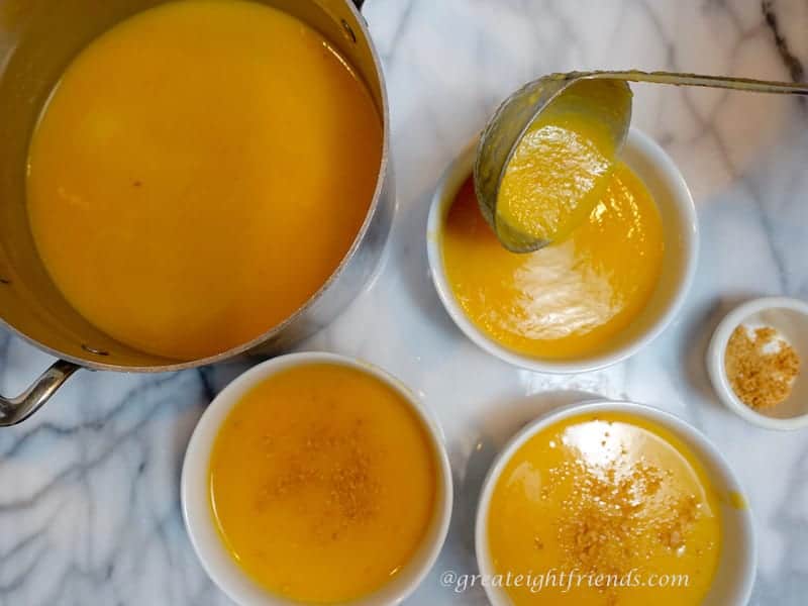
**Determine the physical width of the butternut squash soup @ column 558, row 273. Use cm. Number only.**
10.1

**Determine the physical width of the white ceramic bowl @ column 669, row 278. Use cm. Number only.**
12.2

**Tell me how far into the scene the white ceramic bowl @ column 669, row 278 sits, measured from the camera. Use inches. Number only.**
22.2

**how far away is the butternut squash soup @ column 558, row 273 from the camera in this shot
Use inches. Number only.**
22.6

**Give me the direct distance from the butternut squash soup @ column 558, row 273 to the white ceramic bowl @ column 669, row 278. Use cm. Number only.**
5.2

